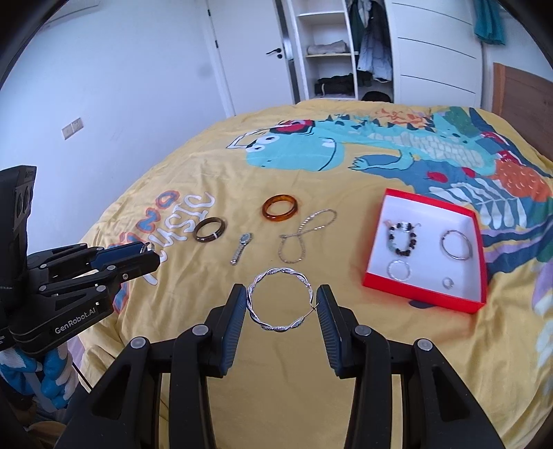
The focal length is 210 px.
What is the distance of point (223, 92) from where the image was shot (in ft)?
6.659

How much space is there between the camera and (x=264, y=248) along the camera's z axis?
0.383m

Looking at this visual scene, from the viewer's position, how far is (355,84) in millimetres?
1218

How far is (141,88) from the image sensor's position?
3.823ft

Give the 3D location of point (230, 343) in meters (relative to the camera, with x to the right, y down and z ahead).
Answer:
(-0.020, 0.043, 0.075)

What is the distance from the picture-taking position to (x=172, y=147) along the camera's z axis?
167.2cm

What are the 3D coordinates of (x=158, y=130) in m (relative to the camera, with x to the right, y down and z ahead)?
(-1.080, -0.928, 1.477)

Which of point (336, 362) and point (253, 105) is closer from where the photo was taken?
point (336, 362)

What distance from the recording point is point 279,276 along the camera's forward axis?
13.19 inches

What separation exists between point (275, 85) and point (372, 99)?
93.5 cm

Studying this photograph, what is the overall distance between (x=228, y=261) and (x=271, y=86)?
205.1cm

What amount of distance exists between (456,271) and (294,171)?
0.443m

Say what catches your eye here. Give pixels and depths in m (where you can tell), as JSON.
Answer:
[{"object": "ring", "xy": [448, 282]}, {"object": "white door", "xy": [249, 52]}, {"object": "dark brown bangle", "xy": [210, 230]}, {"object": "red box", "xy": [423, 294], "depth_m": 0.236}, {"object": "black bead bracelet", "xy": [403, 238]}, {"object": "bed", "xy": [346, 193], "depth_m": 0.442}]

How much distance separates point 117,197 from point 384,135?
1.739 m

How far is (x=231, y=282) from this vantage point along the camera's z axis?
343 mm

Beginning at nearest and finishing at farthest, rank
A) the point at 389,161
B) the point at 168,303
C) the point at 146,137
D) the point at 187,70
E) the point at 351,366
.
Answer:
the point at 351,366 → the point at 168,303 → the point at 389,161 → the point at 146,137 → the point at 187,70

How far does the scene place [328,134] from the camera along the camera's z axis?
695 mm

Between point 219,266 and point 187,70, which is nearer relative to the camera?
point 219,266
